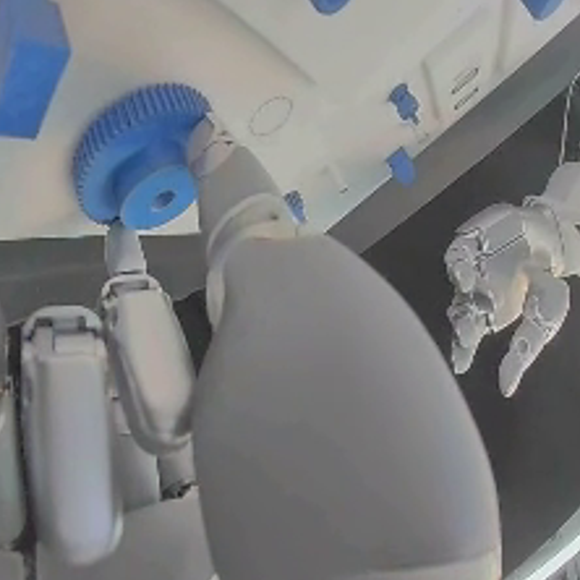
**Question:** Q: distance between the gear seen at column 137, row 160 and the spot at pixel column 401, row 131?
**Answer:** ~22.8 cm

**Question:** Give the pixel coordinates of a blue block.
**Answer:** column 22, row 53

